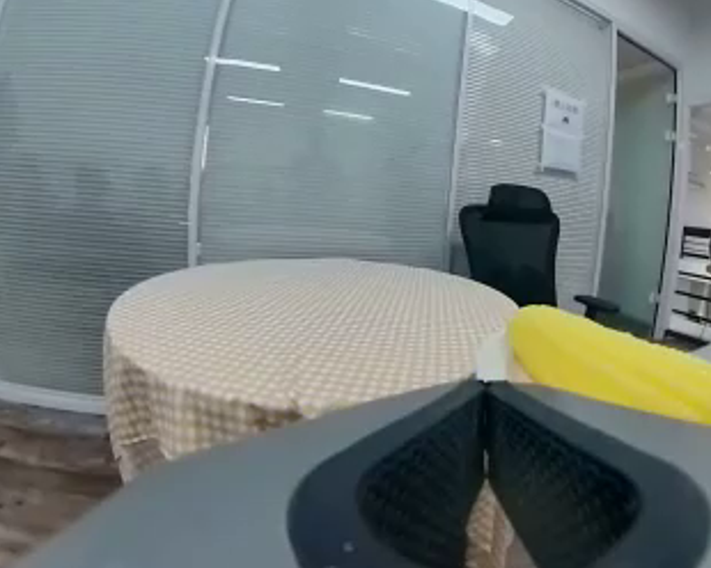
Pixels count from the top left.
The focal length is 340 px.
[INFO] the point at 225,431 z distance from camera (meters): 0.465
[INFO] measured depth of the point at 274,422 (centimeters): 45.8
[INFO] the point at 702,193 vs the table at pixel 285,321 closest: table at pixel 285,321
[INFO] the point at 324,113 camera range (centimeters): 131.1
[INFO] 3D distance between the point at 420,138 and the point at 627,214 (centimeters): 168.4
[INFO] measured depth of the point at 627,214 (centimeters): 187.6
